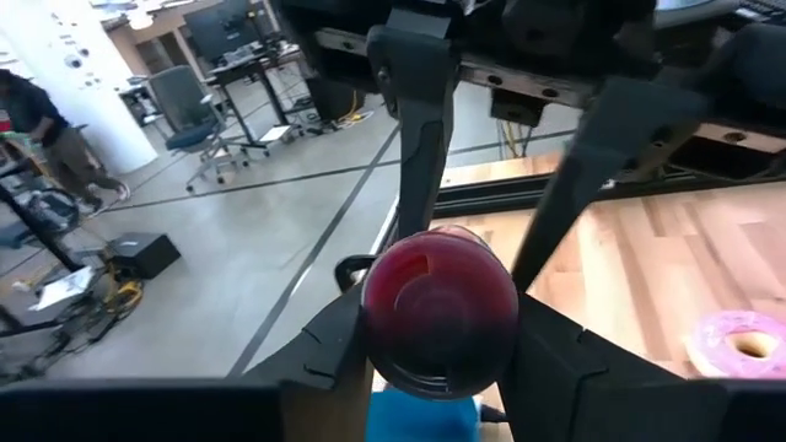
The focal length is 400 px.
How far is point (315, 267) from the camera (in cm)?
227.5
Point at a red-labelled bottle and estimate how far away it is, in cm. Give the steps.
Pixel: (440, 298)
Endpoints: (440, 228), (440, 399)
Size in pixels = 399 − 228 = 171 px
Real size ≈ 3.5 cm
Depth = focal length × real size ÷ size in pixels = 400 × 3.5 ÷ 171 = 8.2 cm
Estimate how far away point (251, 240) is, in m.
2.793
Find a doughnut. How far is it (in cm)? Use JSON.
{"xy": [735, 349], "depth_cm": 32.4}
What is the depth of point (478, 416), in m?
0.321
